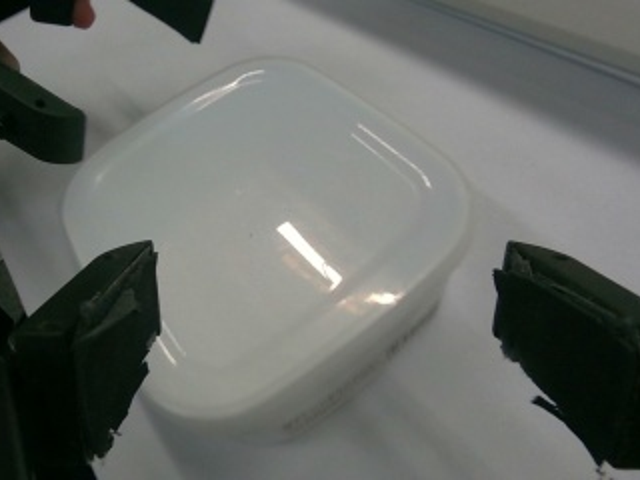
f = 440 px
estimated depth of the spot at pixel <51, 159> = 13 cm
distance from camera to the spot at pixel <69, 169> = 26 cm
depth to the spot at pixel <633, 361> = 7 cm
the spot at pixel <585, 79> or the spot at pixel <227, 47> nearer camera = the spot at pixel <585, 79>
